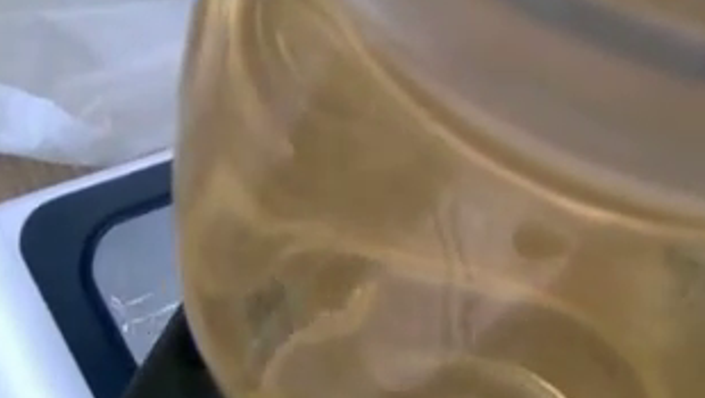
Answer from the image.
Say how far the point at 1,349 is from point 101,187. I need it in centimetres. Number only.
4.2

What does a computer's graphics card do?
Renders images for the display

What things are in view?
A shiny amber see-through object, a white item with a dark blue border, whitish plastic film, something black

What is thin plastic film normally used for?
Wrapping or packaging things

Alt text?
A blurry close-up of a shiny, amber-tinted translucent object in front of a white item with a dark blue border.

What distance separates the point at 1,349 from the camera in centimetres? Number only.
17.4

